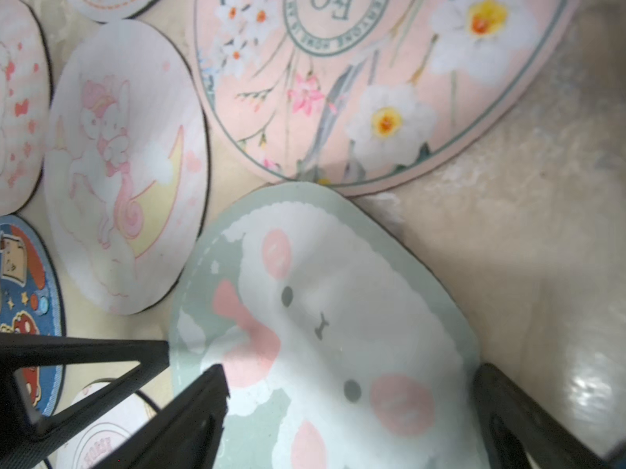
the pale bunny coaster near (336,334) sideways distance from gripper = 8 millimeters left
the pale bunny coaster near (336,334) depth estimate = 118 millimeters
